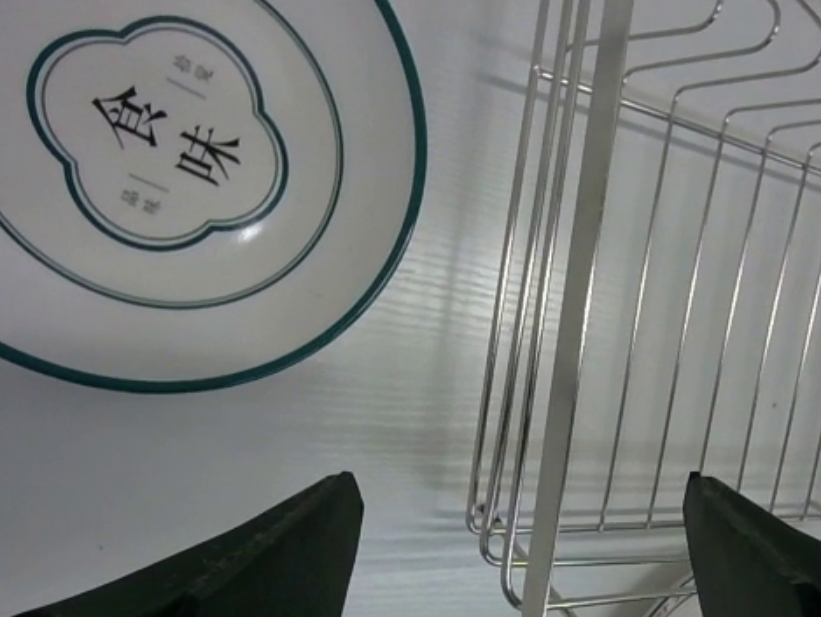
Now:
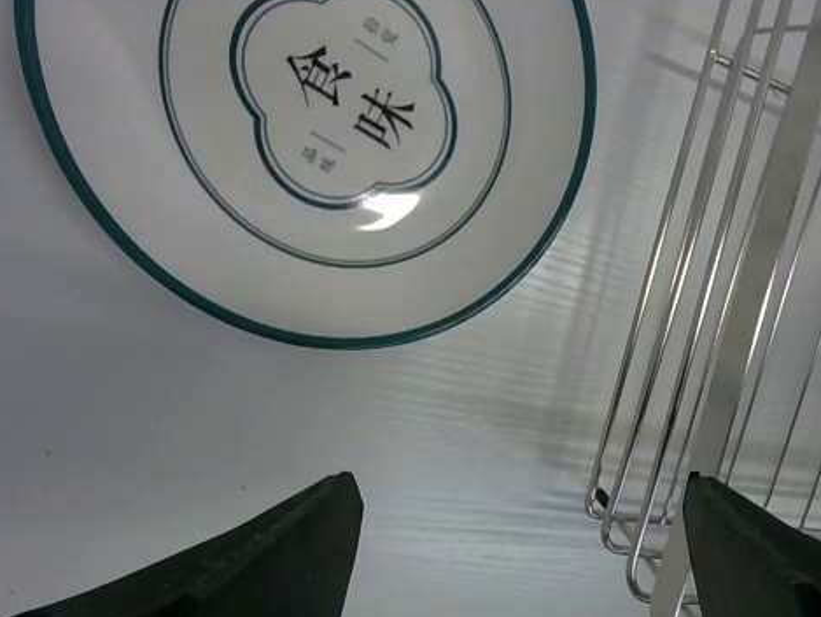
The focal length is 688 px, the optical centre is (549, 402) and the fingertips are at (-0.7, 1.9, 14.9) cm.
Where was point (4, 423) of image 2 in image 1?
out of view
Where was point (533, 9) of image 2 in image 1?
[351, 37]
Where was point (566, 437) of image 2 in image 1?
[444, 457]
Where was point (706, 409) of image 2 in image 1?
[550, 413]
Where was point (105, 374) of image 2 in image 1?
out of view
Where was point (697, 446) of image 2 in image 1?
[546, 451]
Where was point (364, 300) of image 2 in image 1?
[211, 340]
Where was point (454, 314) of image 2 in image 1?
[308, 344]
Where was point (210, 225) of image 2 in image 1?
[28, 278]
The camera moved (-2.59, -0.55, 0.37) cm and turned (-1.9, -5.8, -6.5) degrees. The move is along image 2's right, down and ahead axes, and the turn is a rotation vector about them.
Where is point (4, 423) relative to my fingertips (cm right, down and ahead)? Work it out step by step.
In image 1: out of view, so can't triangulate
Depth by eye ≈ 22.5 cm
Right of the camera ≈ -18.1 cm
Down from the camera ≈ 0.7 cm
From the fingertips = (right, down, depth) - fingertips = (-18.1, 0.7, 22.5) - (-0.7, 1.9, 14.9) = (-17.4, -1.2, 7.6) cm
If I closed now, would that point be between the fingertips? no
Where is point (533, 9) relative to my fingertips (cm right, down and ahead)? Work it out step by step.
In image 1: (351, 37)
Lens distortion: small
Without the rotation = (351, 37) rotated by (1.9, 5.8, 6.5) degrees = (465, -1)
Disparity in x = 465 - 533 = -68 px
Pixels from centre = 465 - 549 = -84 px
Depth = (focal length * move right - pixels from centre * move ahead) / disparity = (688 * (-2.59) - (-84) * 0.37) / (-68) = (-1781.92 - (-31.08)) / (-68) = -1750.84 / (-68) = 25.7 cm
Right of the camera = (x - centre x) * depth / focal length = (533 - 549) * 25.7 / 688 = -0.6 cm
Down from the camera = (y - centre y) * depth / focal length = (9 - 402) * 25.7 / 688 = -14.7 cm
From the fingertips = (right, down, depth) - fingertips = (-0.6, -14.7, 25.7) - (-0.7, 1.9, 14.9) = (0.1, -16.6, 10.8) cm
If I closed now, would that point be between the fingertips? no
